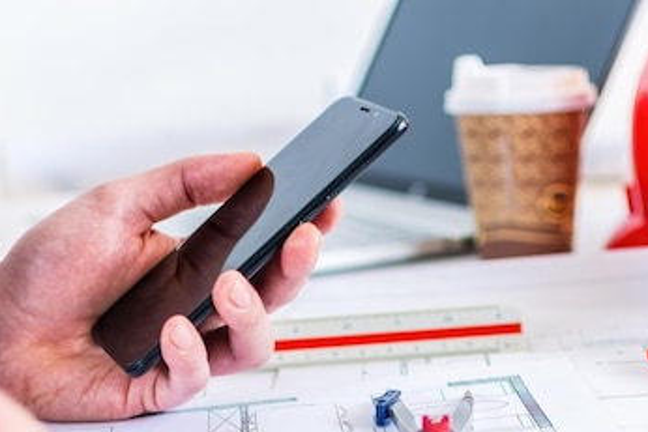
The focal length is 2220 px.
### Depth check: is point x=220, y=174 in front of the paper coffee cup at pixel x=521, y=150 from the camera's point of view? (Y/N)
Y

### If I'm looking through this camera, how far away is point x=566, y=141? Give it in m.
approx. 1.21 m

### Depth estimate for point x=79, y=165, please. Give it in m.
approx. 1.58 m

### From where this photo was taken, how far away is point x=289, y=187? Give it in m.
approx. 0.98 m

